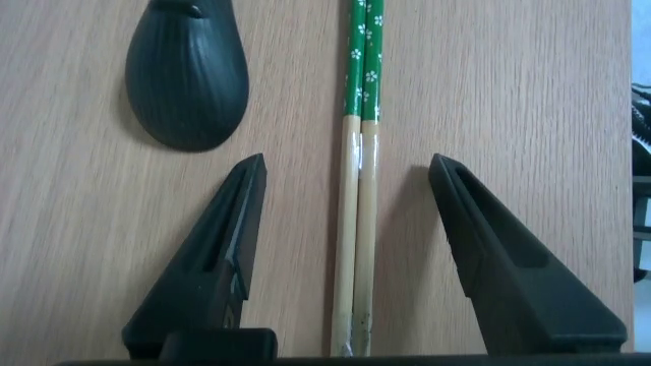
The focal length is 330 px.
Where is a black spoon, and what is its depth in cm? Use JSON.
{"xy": [186, 77], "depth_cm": 10.4}
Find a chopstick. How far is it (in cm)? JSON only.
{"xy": [347, 222], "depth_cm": 12.1}
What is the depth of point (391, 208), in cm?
12.5
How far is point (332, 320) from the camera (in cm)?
12.1
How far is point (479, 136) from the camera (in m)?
0.129
